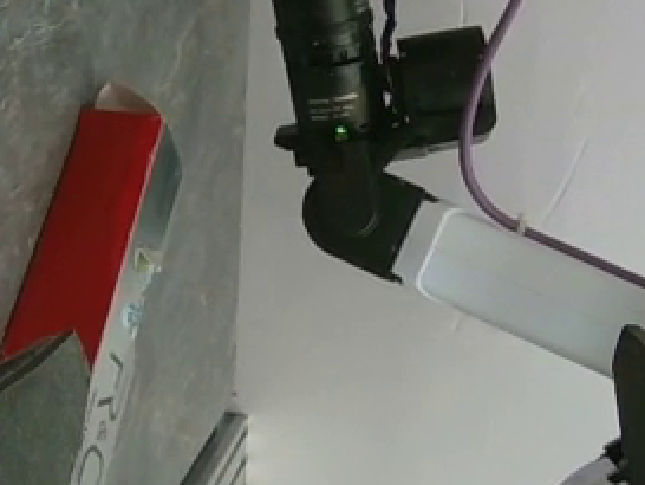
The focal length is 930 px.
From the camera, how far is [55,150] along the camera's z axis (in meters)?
0.403

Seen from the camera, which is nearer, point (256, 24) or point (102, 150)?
point (102, 150)

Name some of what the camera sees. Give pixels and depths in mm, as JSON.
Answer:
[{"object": "loose box", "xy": [88, 306], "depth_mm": 377}]

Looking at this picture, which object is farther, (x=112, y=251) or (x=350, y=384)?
(x=350, y=384)

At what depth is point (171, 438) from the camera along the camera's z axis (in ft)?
2.058

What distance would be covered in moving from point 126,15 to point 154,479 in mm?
296

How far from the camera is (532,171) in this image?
2.493 feet

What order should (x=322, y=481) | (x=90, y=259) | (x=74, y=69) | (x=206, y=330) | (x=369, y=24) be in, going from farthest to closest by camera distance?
(x=322, y=481) → (x=206, y=330) → (x=369, y=24) → (x=74, y=69) → (x=90, y=259)

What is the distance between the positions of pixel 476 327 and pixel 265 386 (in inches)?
7.67

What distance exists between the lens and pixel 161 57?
0.531 m

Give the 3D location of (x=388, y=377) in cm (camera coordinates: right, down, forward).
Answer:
(5.9, 11.9, 82.0)

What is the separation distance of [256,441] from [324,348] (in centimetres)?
11.4

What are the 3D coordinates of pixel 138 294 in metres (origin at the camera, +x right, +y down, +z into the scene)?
(-0.081, 0.023, 0.411)

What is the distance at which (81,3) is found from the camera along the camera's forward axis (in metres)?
0.416

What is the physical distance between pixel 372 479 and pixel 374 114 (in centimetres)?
41.9

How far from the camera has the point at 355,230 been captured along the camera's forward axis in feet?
1.744

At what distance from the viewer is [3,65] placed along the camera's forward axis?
0.351 metres

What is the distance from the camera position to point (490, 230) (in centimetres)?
52.9
